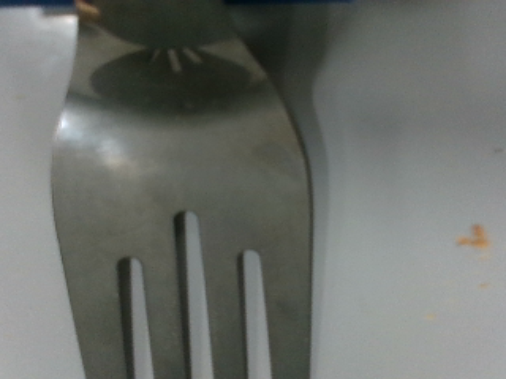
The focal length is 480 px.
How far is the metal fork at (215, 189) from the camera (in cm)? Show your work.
Real size ≈ 4.1 cm
Edges: (52, 189), (309, 189)
Size in pixels = 309 − 52 = 257 px
Distance = focal length × real size / size in pixels = 480 × 4.1 / 257 = 7.7 cm
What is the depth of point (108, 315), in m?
0.09
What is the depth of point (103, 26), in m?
0.07
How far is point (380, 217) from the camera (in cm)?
9.1
